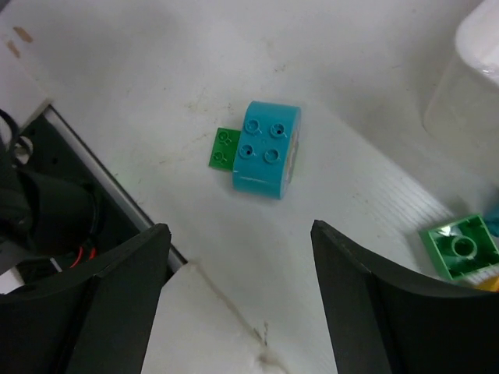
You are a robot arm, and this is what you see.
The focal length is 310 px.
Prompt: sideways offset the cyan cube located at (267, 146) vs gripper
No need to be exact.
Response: right 16 mm

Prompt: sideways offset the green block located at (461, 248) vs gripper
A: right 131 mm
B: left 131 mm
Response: A: right 131 mm

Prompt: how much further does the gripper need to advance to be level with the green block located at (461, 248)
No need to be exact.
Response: 7 mm

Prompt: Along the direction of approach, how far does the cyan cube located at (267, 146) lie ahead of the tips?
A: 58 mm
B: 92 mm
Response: A: 58 mm

